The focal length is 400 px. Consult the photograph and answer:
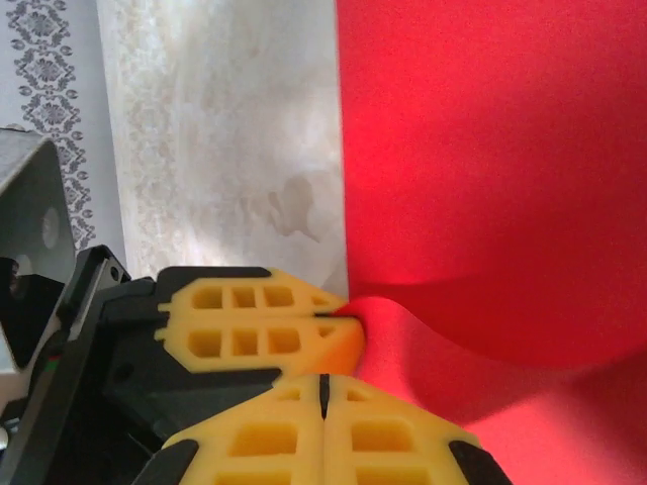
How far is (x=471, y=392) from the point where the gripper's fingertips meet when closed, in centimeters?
4.2

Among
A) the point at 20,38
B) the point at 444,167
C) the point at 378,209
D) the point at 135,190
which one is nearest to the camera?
the point at 444,167

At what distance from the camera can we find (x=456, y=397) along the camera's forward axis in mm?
112

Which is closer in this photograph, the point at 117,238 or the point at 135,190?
the point at 135,190

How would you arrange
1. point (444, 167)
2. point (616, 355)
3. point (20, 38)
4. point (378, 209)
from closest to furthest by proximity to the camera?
point (616, 355)
point (444, 167)
point (378, 209)
point (20, 38)

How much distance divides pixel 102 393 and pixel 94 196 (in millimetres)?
600

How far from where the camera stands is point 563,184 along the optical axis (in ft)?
0.270

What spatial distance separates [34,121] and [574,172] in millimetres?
693

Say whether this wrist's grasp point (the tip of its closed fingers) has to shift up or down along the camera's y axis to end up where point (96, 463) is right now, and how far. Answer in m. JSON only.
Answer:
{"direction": "down", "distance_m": 0.022}

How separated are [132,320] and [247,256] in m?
0.103

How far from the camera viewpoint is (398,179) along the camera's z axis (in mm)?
121

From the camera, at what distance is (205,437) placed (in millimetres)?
65

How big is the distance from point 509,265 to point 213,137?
0.652ft

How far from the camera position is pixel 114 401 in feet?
0.358

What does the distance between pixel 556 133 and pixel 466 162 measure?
2.2 cm

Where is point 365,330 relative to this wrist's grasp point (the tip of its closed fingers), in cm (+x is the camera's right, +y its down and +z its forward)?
(1.4, -0.6, 4.5)

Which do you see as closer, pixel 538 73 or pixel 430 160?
pixel 538 73

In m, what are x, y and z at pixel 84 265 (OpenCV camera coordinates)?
(-0.091, 0.007, 0.149)

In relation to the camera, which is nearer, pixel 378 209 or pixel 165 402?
pixel 165 402

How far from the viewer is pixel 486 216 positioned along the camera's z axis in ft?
0.322

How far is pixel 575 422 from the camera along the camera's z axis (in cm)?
8.6

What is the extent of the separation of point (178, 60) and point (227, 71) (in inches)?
3.66

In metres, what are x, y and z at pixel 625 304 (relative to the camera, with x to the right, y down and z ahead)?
(0.058, 0.011, 0.076)

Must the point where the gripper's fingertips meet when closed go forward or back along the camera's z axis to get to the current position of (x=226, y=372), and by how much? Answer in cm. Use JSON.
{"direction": "forward", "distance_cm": 1.8}

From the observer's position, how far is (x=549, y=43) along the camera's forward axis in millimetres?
81

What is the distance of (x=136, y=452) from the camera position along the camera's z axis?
0.121 metres

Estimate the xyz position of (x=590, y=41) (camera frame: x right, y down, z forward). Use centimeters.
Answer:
(5.1, -3.9, 7.5)
